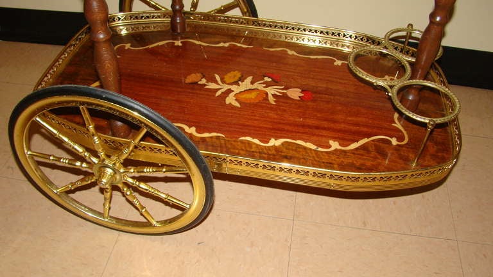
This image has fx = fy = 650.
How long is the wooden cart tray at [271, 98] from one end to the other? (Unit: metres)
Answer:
0.629 metres end to end.
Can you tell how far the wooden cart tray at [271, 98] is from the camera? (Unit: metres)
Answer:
Maybe 1.028 metres.
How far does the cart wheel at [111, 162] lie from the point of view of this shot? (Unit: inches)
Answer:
The camera is 37.0 inches from the cart wheel at [111, 162].
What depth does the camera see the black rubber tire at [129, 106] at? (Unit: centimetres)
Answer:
It's roughly 84.6 centimetres from the lens.
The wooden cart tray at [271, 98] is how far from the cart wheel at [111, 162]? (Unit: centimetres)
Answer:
About 26.7 centimetres.
